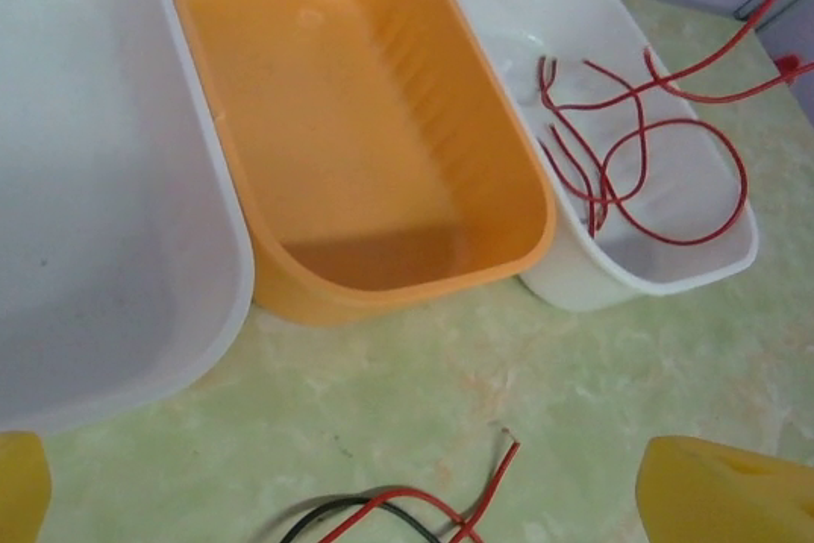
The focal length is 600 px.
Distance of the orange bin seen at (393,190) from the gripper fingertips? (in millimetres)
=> about 255 millimetres
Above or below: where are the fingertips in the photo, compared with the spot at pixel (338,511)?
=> above
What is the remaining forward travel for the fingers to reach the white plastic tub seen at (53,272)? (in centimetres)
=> about 13.9 centimetres
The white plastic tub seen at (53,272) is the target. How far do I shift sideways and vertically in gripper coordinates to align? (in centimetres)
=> left 12.1 centimetres; down 5.9 centimetres
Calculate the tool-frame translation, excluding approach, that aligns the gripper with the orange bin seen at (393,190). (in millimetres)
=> right 27 millimetres; down 68 millimetres
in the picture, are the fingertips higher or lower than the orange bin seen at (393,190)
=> lower
